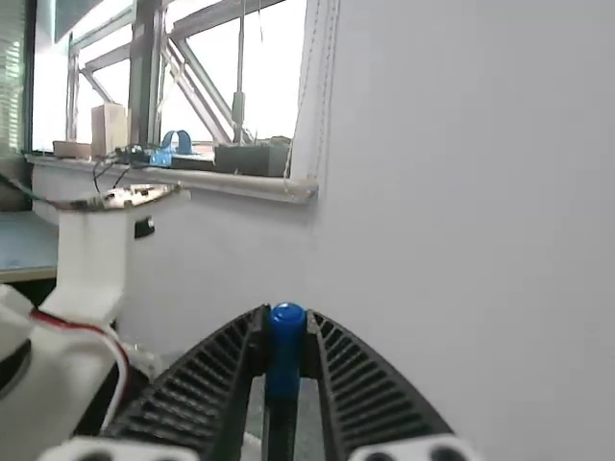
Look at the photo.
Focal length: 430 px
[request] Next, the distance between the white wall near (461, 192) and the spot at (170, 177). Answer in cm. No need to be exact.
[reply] approximately 68 centimeters
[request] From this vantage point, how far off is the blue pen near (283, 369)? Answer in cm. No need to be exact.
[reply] approximately 12 centimeters
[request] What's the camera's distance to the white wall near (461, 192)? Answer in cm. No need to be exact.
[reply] approximately 46 centimeters
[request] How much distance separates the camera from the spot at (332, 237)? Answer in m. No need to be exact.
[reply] approximately 0.60 meters
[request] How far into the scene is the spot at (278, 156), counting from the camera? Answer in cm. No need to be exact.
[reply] approximately 73 centimeters
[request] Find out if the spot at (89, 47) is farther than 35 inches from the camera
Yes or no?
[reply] yes
